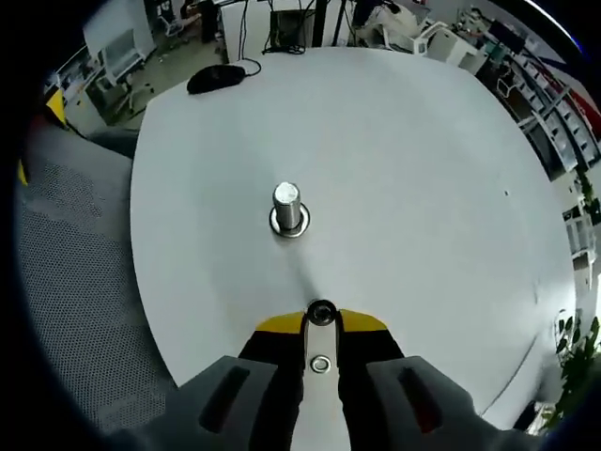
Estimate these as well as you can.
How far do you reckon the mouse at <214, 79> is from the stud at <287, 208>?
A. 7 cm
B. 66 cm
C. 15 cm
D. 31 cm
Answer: D. 31 cm
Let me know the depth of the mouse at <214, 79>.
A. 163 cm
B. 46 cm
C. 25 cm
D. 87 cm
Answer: C. 25 cm
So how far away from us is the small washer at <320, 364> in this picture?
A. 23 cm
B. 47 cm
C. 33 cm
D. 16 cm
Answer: D. 16 cm
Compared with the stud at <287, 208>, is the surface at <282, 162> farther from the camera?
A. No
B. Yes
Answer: B. Yes
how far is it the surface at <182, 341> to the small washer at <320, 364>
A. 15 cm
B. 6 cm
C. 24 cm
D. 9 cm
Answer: A. 15 cm
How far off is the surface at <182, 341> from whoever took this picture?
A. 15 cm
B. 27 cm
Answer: A. 15 cm
